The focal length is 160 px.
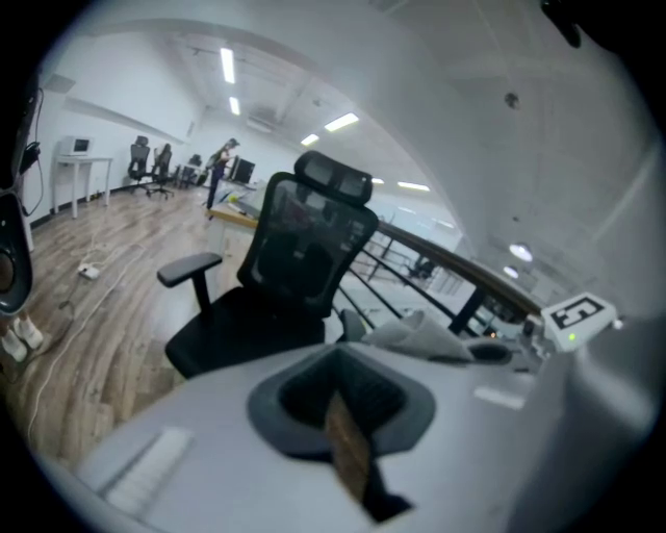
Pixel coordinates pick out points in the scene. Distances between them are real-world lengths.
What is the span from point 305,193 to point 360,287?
1.926 m

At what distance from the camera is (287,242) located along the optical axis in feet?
2.112

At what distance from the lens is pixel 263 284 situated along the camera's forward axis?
66.7 cm

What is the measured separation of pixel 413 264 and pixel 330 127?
3.973 meters

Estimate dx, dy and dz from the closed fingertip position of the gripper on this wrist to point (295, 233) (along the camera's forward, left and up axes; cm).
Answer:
(53.3, 17.1, 19.9)

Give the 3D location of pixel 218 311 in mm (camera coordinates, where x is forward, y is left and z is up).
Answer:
(486, 423, -162)

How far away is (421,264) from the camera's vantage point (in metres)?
3.654

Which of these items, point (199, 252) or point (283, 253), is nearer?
point (283, 253)

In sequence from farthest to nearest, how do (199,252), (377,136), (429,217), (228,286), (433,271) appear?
(429,217), (433,271), (377,136), (199,252), (228,286)

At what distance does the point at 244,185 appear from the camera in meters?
2.586

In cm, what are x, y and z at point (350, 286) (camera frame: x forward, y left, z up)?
(223.4, -24.3, -27.6)

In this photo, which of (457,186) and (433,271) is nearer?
(457,186)

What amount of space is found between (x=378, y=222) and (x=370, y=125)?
3.721 meters

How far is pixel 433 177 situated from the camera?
83.74 inches

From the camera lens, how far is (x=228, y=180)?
238.0 cm

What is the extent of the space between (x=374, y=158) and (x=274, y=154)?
3591mm

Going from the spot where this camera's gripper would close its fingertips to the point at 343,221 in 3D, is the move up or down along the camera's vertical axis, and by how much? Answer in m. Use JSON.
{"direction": "up", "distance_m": 0.255}

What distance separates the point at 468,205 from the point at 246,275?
367.6 centimetres

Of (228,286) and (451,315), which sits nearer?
(451,315)

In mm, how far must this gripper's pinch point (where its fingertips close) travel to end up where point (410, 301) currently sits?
3655

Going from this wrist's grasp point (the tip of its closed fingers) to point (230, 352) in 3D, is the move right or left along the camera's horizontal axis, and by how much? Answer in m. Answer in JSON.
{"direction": "left", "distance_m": 0.319}

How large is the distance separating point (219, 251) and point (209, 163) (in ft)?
9.861

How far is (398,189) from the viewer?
4.881m

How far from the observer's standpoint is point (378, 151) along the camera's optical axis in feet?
11.774

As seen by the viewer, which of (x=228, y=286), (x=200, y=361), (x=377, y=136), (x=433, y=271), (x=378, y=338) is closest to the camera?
(x=378, y=338)

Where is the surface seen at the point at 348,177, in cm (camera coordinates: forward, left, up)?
(63.1, -6.5, 40.0)

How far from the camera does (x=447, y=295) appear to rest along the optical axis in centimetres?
410.6
